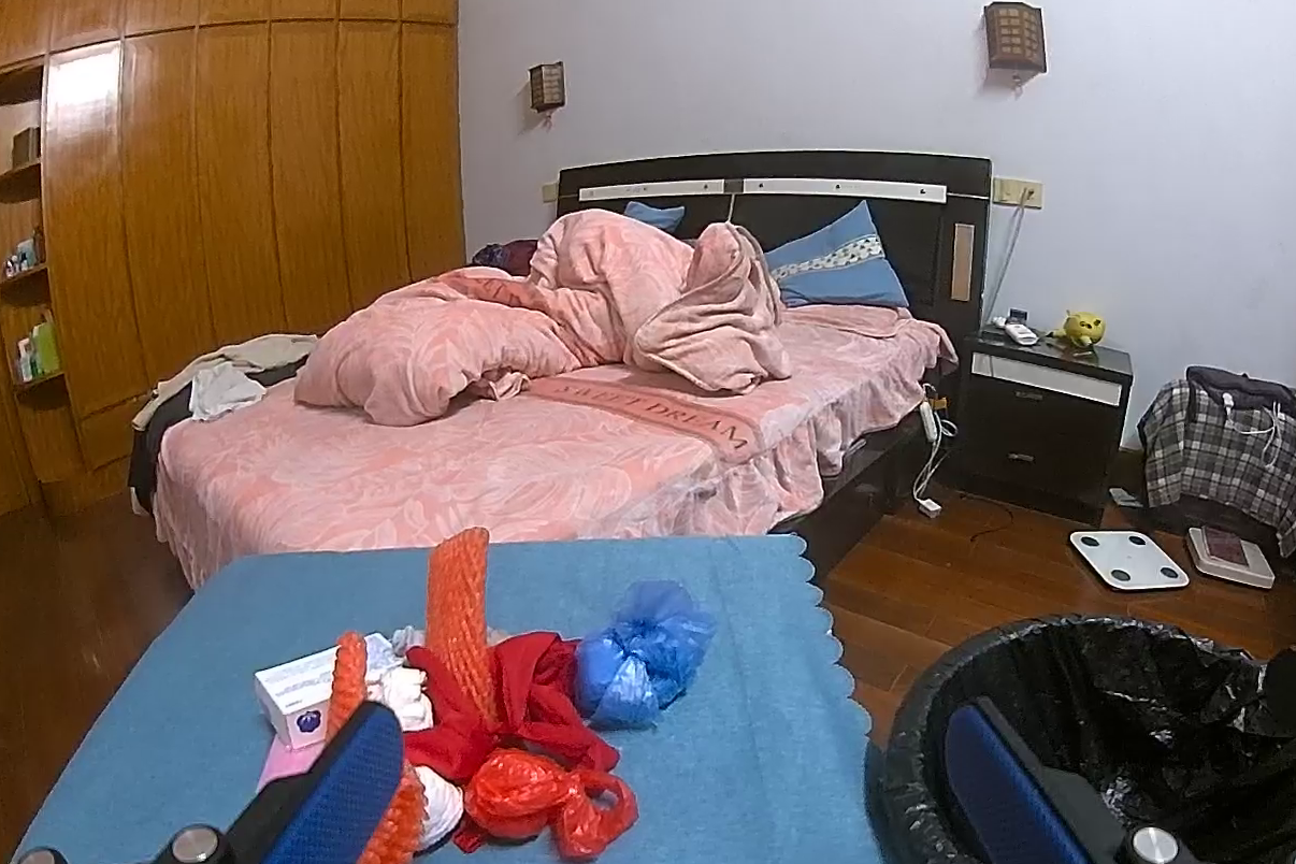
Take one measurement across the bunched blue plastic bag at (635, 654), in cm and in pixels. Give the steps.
True span: about 6.6 cm
Opposite edges: (605, 626), (681, 697)
Apparent span = sqrt((681 - 605)^2 + (697 - 626)^2) = 104 px
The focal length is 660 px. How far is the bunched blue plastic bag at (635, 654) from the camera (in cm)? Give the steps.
Distance from the camera = focal length * true span / apparent span = 660 * 6.6 / 104 = 41.9 cm
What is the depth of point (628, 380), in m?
1.302
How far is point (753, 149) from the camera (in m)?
2.255
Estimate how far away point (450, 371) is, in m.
1.090
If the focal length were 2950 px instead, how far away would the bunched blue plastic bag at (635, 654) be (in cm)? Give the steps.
Distance from the camera = focal length * true span / apparent span = 2950 * 6.6 / 104 = 187.2 cm
